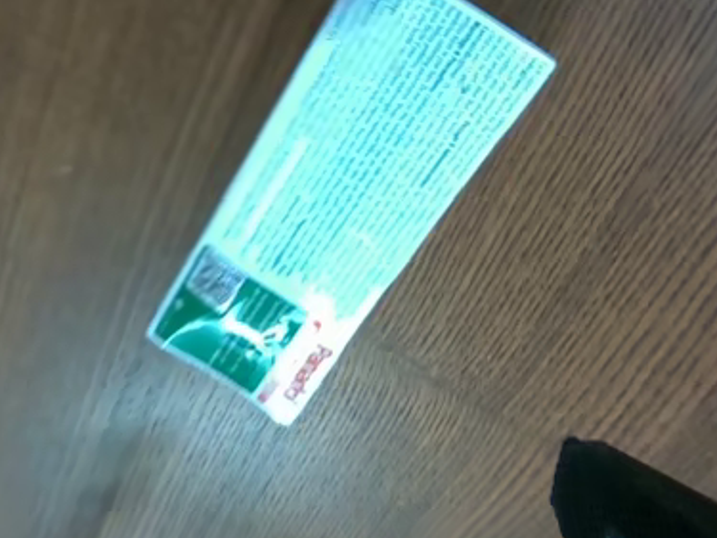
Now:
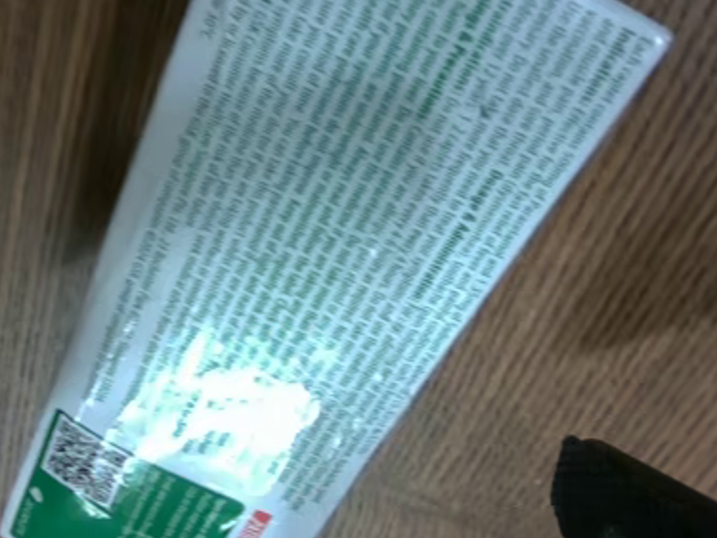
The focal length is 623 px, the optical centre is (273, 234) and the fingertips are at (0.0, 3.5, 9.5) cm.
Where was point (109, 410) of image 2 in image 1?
[239, 245]
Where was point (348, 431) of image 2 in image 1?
[374, 268]
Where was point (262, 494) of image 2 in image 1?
[319, 308]
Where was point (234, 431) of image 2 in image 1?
[309, 261]
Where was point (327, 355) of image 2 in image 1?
[368, 218]
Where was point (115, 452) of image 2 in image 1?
[238, 273]
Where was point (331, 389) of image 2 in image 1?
[368, 239]
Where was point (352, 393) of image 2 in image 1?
[379, 242]
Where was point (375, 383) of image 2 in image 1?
[392, 237]
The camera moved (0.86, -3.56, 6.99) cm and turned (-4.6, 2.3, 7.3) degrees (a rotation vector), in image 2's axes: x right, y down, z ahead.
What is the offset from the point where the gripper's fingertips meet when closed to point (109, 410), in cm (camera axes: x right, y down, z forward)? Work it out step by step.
Same point in image 1: (239, 245)
Lens distortion: small
With the camera's turn undone = (239, 245) rotated by (4.6, -2.3, -7.3) degrees = (212, 201)
Parallax in y = 201 - 410 = -209 px
Pixels from centre = 201 - 234 = -33 px
Depth = (focal length * move down - pixels from centre * move ahead) / parallax = (623 * (-3.56) - (-33) * 6.99) / (-209) = (-2217.88 - (-230.67)) / (-209) = -1987.21 / (-209) = 9.5 cm
Right of the camera = (x - centre x) * depth / focal length = (109 - 273) * 9.5 / 623 = -2.5 cm
Down from the camera = (y - centre y) * depth / focal length = (410 - 234) * 9.5 / 623 = 2.7 cm
From the fingertips = (right, down, depth) - fingertips = (-2.5, 2.7, 9.5) - (0.0, 3.5, 9.5) = (-2.5, -0.8, 0.0) cm
Between the fingers? maybe
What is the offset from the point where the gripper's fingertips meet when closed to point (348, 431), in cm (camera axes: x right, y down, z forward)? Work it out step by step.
Same point in image 1: (374, 268)
Lens distortion: small
With the camera's turn undone = (374, 268) rotated by (4.6, -2.3, -7.3) degrees = (349, 207)
Parallax in y = 207 - 431 = -224 px
Pixels from centre = 207 - 234 = -27 px
Depth = (focal length * move down - pixels from centre * move ahead) / parallax = (623 * (-3.56) - (-27) * 6.99) / (-224) = (-2217.88 - (-188.73)) / (-224) = -2029.15 / (-224) = 9.1 cm
Right of the camera = (x - centre x) * depth / focal length = (348 - 273) * 9.1 / 623 = 1.1 cm
Down from the camera = (y - centre y) * depth / focal length = (431 - 234) * 9.1 / 623 = 2.9 cm
From the fingertips = (right, down, depth) - fingertips = (1.1, 2.9, 9.1) - (0.0, 3.5, 9.5) = (1.1, -0.6, -0.4) cm
Between the fingers? yes
